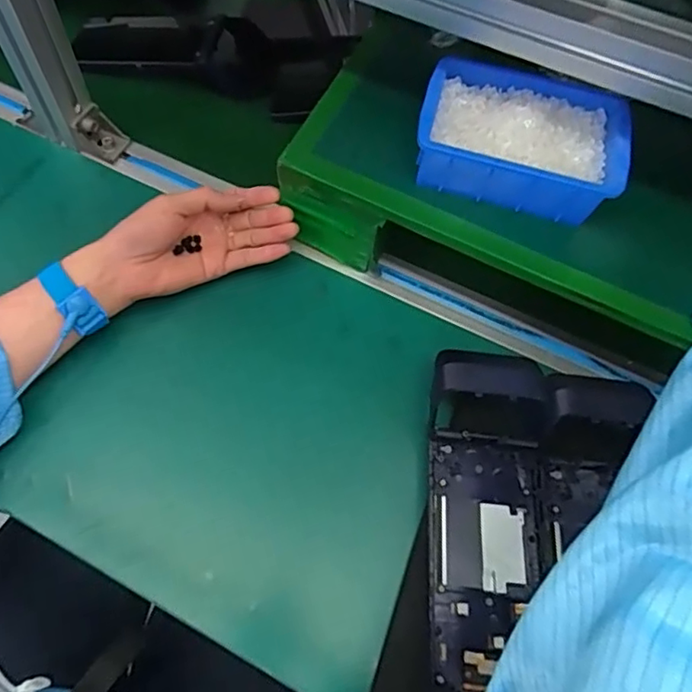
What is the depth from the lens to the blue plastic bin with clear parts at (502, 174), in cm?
45.2
